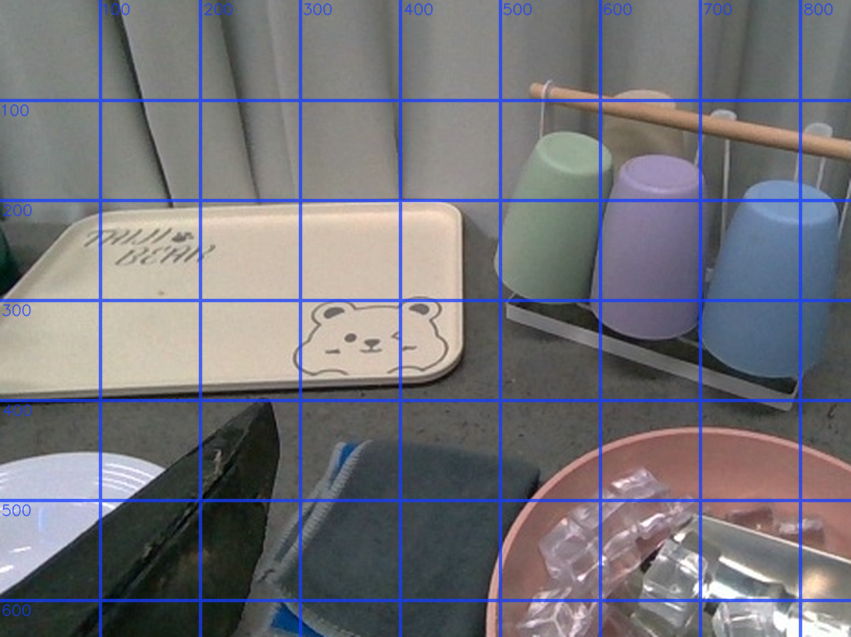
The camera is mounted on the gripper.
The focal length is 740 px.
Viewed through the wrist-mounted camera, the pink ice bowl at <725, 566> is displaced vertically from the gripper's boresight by 0.200 m down.
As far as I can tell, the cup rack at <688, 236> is 0.466 m from the camera.
